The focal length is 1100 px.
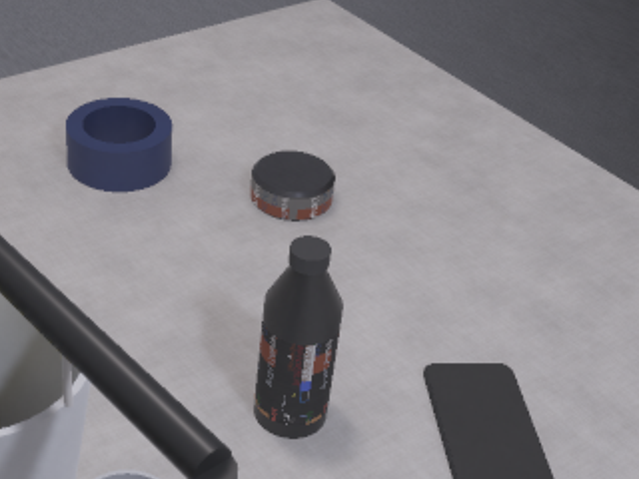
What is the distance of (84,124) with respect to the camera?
114.5 cm

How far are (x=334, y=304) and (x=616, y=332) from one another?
0.333m

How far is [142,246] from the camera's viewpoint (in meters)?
1.053

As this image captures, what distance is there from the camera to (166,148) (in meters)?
1.134

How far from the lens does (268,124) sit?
1259 mm

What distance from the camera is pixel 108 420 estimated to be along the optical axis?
0.866 meters

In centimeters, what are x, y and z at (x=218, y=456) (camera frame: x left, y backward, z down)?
(2.6, -28.3, 5.6)

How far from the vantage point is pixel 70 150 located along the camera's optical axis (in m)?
1.119

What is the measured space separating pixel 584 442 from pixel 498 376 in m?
0.088

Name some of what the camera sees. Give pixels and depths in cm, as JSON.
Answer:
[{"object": "can", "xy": [292, 186], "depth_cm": 109.9}]

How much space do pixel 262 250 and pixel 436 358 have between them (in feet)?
0.678

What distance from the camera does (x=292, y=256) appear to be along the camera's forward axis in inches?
31.18

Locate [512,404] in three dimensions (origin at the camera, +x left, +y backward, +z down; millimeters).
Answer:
(-157, -921, 136)

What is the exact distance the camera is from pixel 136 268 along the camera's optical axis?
1.025 m
